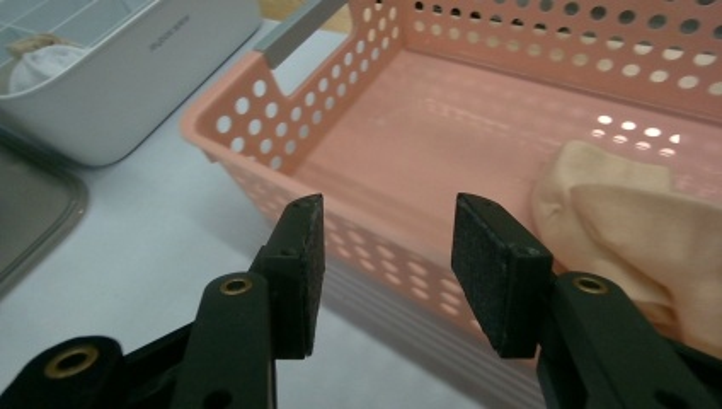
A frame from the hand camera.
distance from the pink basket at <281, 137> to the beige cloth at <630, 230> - 187 millimetres
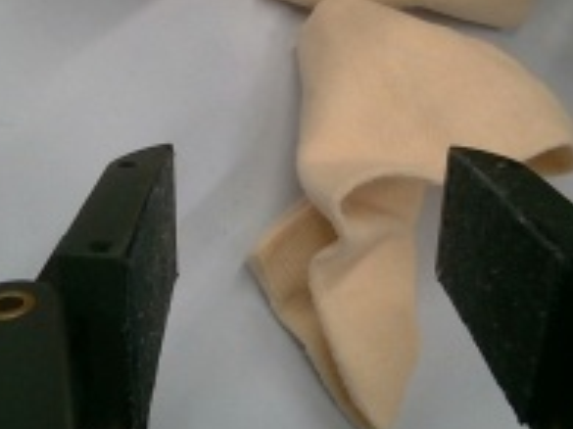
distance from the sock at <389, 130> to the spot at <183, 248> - 62 millimetres
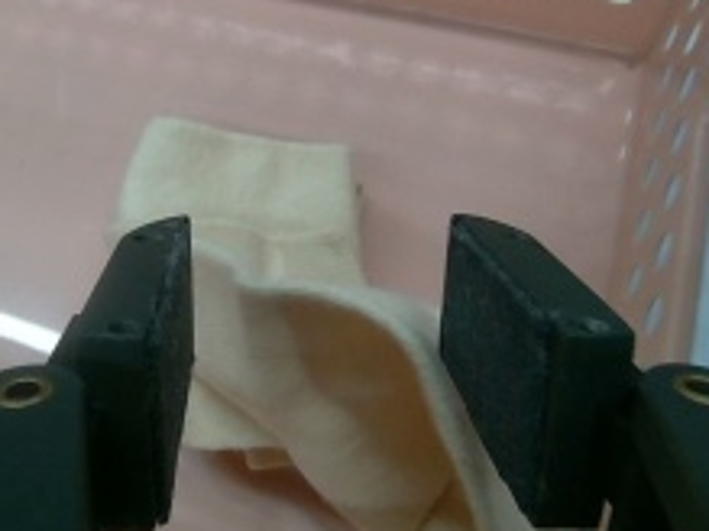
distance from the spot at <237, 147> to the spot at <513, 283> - 110 millimetres
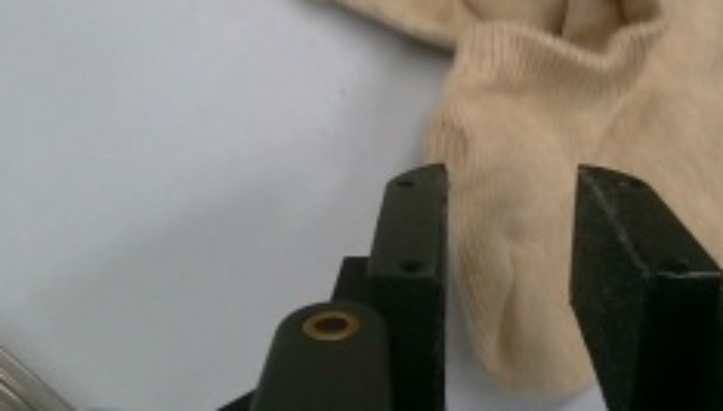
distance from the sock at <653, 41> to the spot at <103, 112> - 105 millimetres
